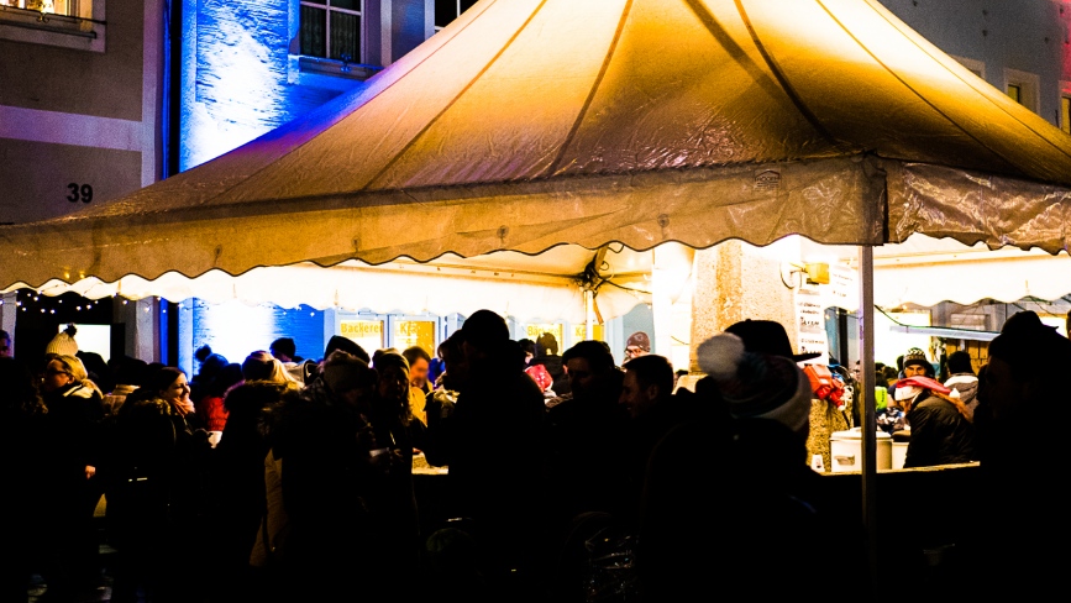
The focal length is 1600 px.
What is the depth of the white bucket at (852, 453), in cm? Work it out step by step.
Endpoints: (830, 450), (892, 450)
Real span ~ 35.2 cm
Apparent span = 892 - 830 = 62 px
Depth = focal length * real span / apparent span = 1600 * 35.2 / 62 = 908.4 cm
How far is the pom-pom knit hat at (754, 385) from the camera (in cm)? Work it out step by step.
Endpoints: (697, 357), (810, 406)
Real span ~ 31.9 cm
Apparent span = sqrt((810 - 697)**2 + (406 - 357)**2) = 123 px
Depth = focal length * real span / apparent span = 1600 * 31.9 / 123 = 415.0 cm
